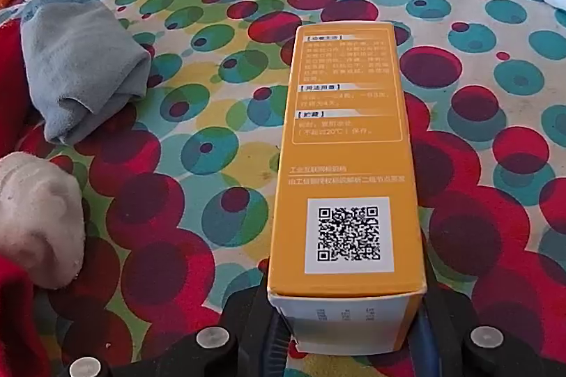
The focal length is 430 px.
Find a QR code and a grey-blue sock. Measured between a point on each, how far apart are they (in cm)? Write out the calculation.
QR code: pixel (349, 235), depth ≈ 8.9 cm
Grey-blue sock: pixel (81, 71), depth ≈ 15.7 cm
Gap in the image plane ≈ 12.6 cm
Depth gap = 15.7 − 8.9 = 6.8 cm
Distance = √(gap in the image plane² + depth gap²) = √(12.6² + 6.8²) = 14.3 cm
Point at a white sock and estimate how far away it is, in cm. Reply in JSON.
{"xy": [24, 214], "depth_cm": 10.9}
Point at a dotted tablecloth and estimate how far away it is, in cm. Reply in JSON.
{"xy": [558, 162], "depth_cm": 15.2}
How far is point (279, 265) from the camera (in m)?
0.085
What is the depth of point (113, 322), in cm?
12.1
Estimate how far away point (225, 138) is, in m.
0.171
